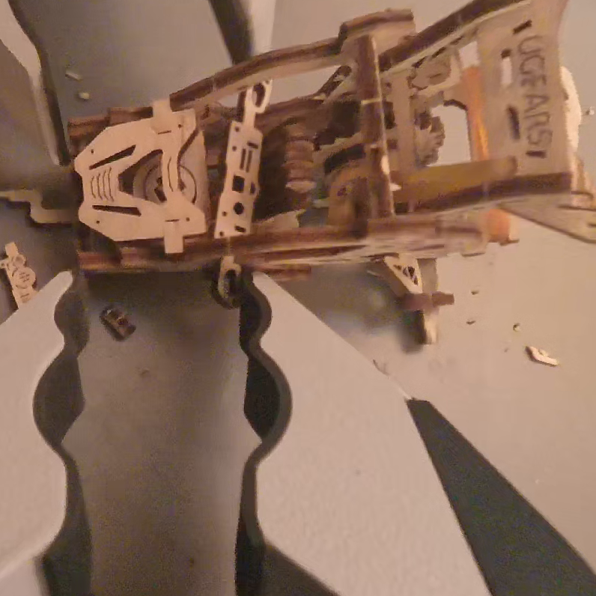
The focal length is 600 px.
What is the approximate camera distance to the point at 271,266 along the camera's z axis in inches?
5.67

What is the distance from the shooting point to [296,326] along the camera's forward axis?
0.11 metres

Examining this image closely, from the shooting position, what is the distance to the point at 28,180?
154mm

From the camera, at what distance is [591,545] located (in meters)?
0.18

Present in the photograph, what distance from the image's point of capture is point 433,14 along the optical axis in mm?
217

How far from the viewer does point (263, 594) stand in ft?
0.24

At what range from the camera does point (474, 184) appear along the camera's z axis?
12.3 centimetres
